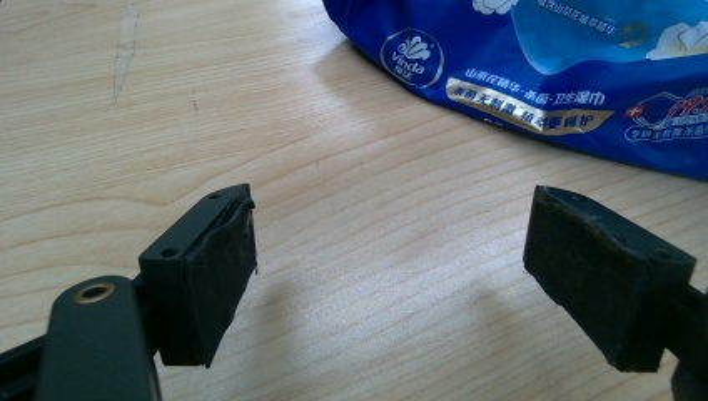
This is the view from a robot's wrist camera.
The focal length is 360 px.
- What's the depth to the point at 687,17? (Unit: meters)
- approx. 0.12 meters
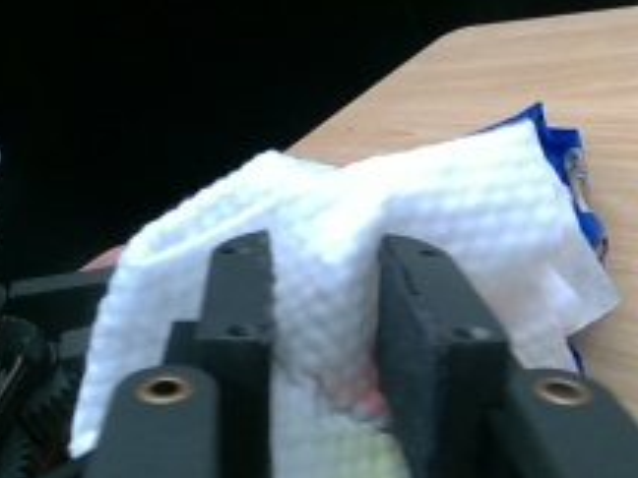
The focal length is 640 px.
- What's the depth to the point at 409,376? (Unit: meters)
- approx. 0.08 meters
